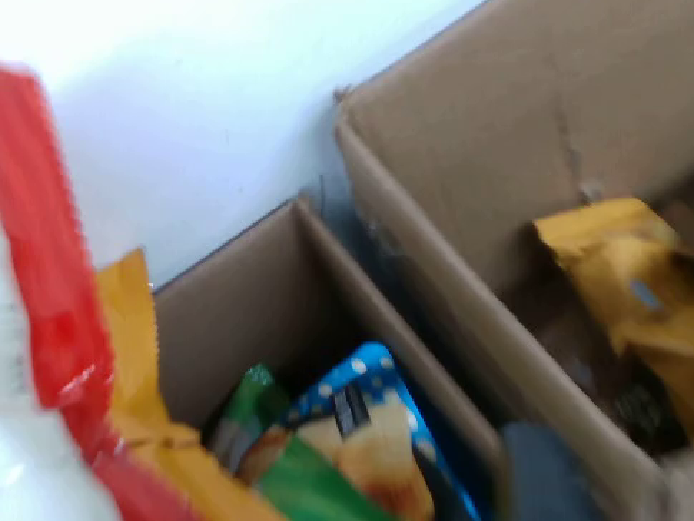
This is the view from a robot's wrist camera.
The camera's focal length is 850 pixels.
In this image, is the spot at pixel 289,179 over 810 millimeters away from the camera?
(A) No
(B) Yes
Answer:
A
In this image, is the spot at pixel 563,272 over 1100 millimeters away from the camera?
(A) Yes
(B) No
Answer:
B
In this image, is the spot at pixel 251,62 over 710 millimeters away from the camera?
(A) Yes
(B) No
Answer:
B
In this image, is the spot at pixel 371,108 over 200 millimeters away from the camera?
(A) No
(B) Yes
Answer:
B
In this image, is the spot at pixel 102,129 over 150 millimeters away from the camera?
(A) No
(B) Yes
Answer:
B
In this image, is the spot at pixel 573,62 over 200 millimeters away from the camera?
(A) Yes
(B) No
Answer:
A
